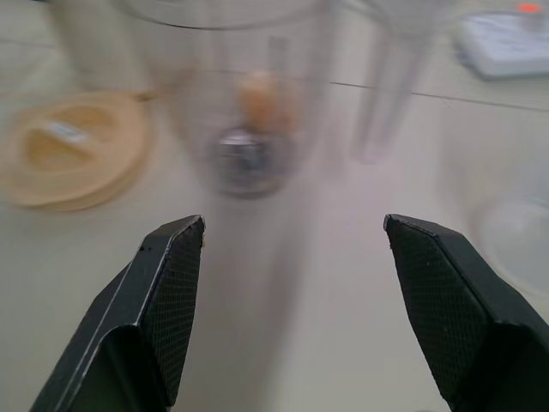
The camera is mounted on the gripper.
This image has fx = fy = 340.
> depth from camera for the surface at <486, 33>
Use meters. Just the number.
0.36
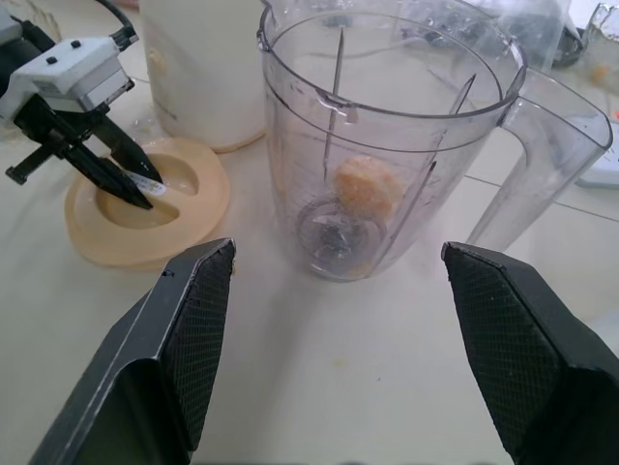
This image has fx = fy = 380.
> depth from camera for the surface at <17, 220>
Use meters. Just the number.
0.29
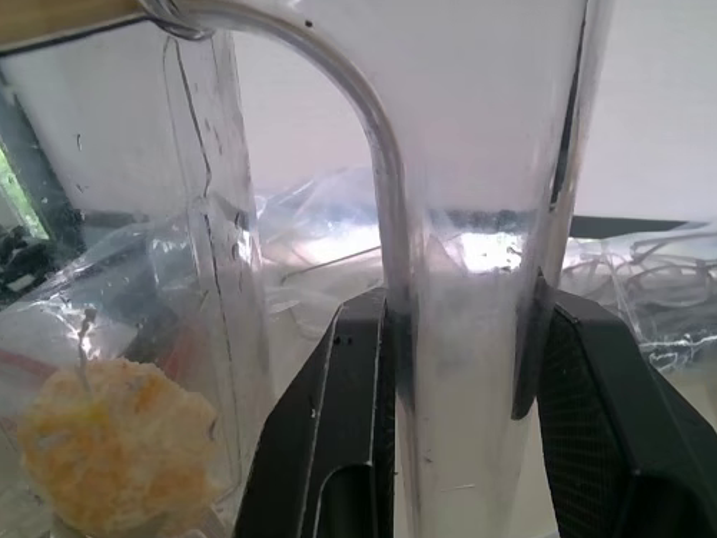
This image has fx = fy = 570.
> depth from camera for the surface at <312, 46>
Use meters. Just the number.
0.07
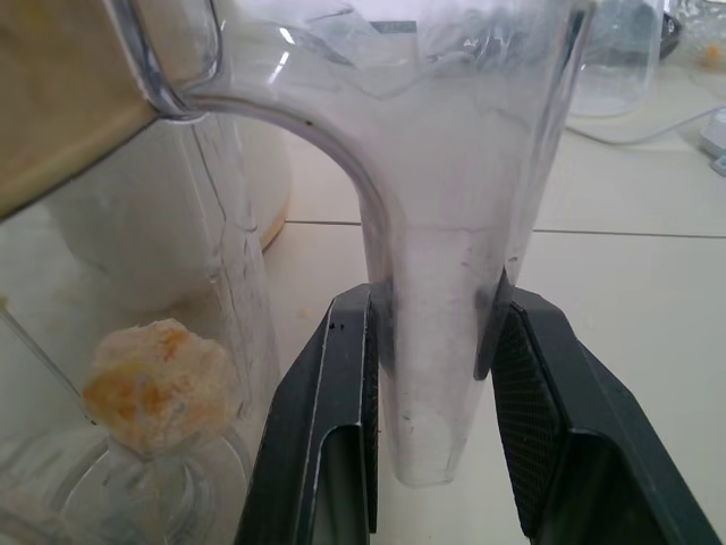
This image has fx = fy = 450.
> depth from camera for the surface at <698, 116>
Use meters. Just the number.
0.33
